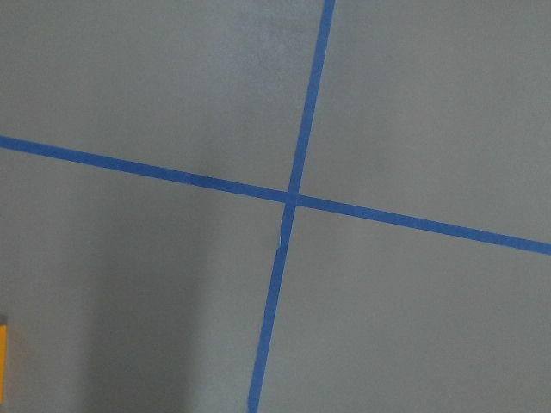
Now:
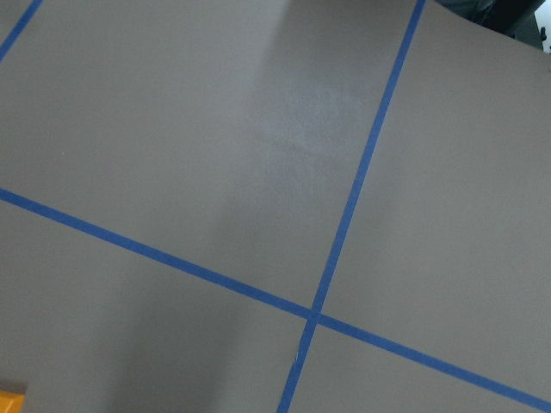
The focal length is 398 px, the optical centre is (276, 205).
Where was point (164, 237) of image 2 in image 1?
[112, 142]
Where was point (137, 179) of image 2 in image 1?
[67, 81]
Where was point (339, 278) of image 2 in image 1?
[314, 154]
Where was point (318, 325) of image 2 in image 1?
[297, 207]
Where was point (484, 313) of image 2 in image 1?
[474, 166]
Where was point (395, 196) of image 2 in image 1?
[365, 53]
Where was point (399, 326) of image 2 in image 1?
[385, 194]
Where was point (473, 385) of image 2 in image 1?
[468, 241]
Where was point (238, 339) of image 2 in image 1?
[214, 235]
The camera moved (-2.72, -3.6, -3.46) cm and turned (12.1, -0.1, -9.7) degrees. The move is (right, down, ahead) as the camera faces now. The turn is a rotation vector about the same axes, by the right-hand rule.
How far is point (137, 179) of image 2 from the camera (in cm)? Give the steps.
In image 1: (67, 81)
Lens distortion: small
Corrected for the turn = (67, 81) rotated by (-12.1, 0.1, 9.7) degrees = (94, 137)
Disparity in x = 94 - 137 = -43 px
Pixels from centre = 94 - 276 = -182 px
Depth = (focal length · move right - pixels from centre · move ahead) / disparity = (398 · (-2.72) - (-182) · (-3.46)) / (-43) = (-1082.56 - 629.72) / (-43) = -1712.28 / (-43) = 39.8 cm
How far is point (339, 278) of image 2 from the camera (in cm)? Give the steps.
In image 1: (314, 154)
Lens distortion: small
Corrected for the turn = (314, 154) rotated by (-12.1, 0.1, 9.7) degrees = (316, 245)
Disparity in y = 245 - 278 = -33 px
Pixels from centre = 245 - 205 = 40 px
Depth = (focal length · move down - pixels from centre · move ahead) / disparity = (398 · (-3.6) - 40 · (-3.46)) / (-33) = (-1432.8 - (-138.4)) / (-33) = -1294.4 / (-33) = 39.2 cm
